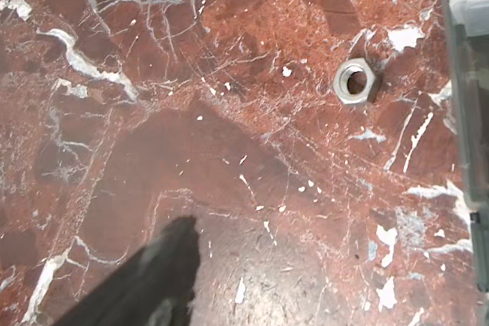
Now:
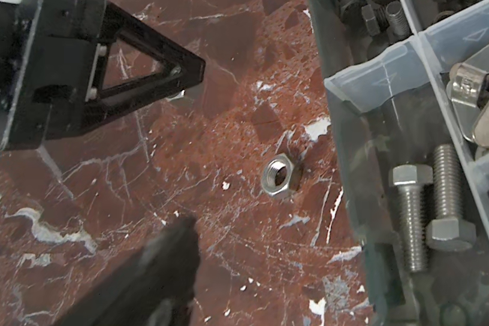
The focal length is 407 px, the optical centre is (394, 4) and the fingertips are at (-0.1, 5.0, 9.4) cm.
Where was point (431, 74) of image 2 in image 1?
out of view
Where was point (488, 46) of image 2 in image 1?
out of view
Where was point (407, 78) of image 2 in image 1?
out of view
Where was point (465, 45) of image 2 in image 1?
out of view
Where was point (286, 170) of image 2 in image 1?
[363, 78]
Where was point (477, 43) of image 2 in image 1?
out of view
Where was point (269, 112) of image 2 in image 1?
[345, 1]
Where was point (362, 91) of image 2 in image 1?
[482, 17]
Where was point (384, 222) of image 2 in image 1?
[480, 177]
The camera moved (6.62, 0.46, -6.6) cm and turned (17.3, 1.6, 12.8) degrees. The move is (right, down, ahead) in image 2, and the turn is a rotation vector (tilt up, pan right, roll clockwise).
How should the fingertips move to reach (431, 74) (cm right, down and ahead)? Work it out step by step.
In image 1: out of view, so can't triangulate
Depth by eye ~ 21.8 cm
Right of the camera ~ 2.0 cm
Down from the camera ~ 3.5 cm
From the fingertips = (right, down, depth) - fingertips = (2.0, 3.5, 21.8) - (-0.1, 5.0, 9.4) = (2.1, -1.5, 12.4) cm
Between the fingers? no
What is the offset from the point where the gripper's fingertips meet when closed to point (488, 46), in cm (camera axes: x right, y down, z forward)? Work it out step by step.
In image 1: out of view, so can't triangulate
Depth by eye ~ 24.5 cm
Right of the camera ~ 5.7 cm
Down from the camera ~ 2.3 cm
From the fingertips = (right, down, depth) - fingertips = (5.7, 2.3, 24.5) - (-0.1, 5.0, 9.4) = (5.8, -2.7, 15.1) cm
Between the fingers? no
